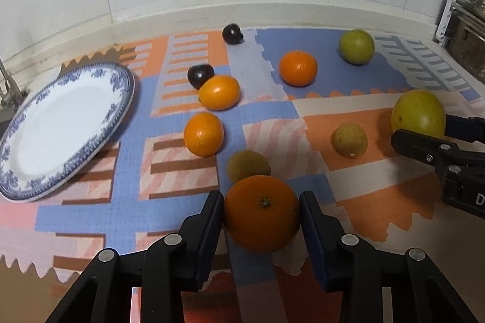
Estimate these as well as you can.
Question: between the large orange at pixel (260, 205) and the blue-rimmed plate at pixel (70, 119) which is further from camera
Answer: The blue-rimmed plate is more distant.

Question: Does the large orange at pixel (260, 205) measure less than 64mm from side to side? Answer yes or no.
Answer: yes

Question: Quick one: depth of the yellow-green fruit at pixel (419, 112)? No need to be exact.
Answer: 142mm from the camera.

